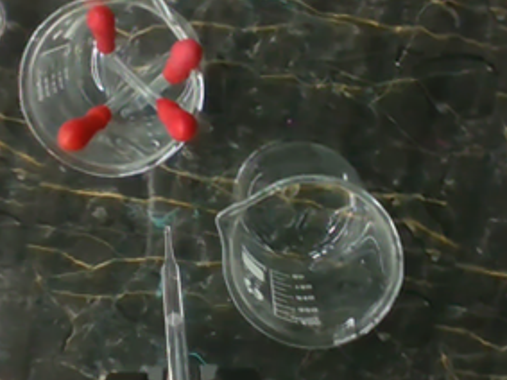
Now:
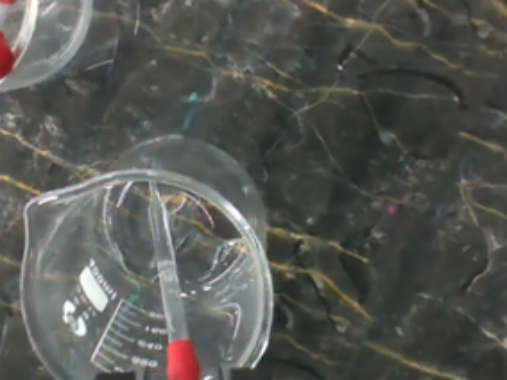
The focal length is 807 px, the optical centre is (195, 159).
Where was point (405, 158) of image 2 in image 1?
[459, 121]
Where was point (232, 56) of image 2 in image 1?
[313, 72]
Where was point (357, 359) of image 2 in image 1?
[451, 278]
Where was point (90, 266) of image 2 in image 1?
[244, 250]
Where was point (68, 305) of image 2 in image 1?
[247, 281]
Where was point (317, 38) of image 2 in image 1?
[376, 46]
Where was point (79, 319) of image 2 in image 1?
[256, 289]
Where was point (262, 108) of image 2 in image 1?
[343, 106]
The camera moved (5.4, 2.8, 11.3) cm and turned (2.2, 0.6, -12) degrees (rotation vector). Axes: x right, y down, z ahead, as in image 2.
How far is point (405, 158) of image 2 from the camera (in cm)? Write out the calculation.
Same point in image 1: (459, 121)
Lens distortion: small
Without the rotation = (459, 121) rotated by (-2.2, -0.6, 12) degrees = (449, 207)
Parallax in y = 207 - 158 = 49 px
Pixels from centre = 207 - 159 = 48 px
Depth = (focal length · move down - pixels from centre · move ahead) / parallax = (807 · 2.8 - 48 · 11.3) / 49 = (2259.6 - 542.4) / 49 = 1717.2 / 49 = 35.0 cm
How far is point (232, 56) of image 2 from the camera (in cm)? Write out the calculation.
Same point in image 1: (313, 72)
Lens distortion: small
Without the rotation = (313, 72) rotated by (-2.2, -0.6, 12) degrees = (316, 129)
Parallax in x = 316 - 232 = 84 px
Pixels from centre = 316 - 195 = 121 px
Depth = (focal length · move right - pixels from centre · move ahead) / parallax = (807 · 5.4 - 121 · 11.3) / 84 = (4357.8 - 1367.3) / 84 = 2990.5 / 84 = 35.6 cm
